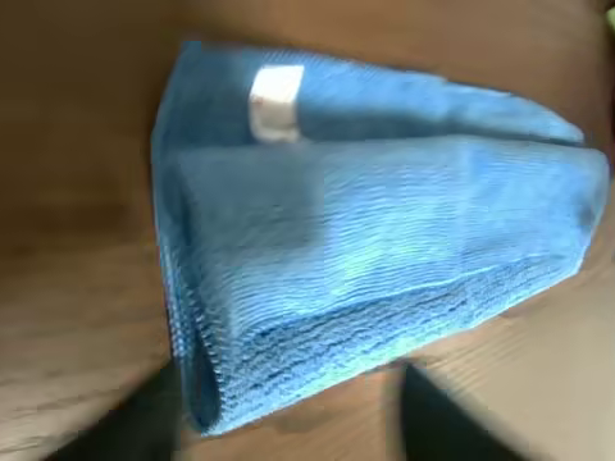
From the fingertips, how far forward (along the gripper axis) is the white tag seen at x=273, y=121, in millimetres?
87mm

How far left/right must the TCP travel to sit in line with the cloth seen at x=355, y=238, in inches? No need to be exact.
1in to the right

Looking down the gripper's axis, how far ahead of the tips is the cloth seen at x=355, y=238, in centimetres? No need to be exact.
7cm

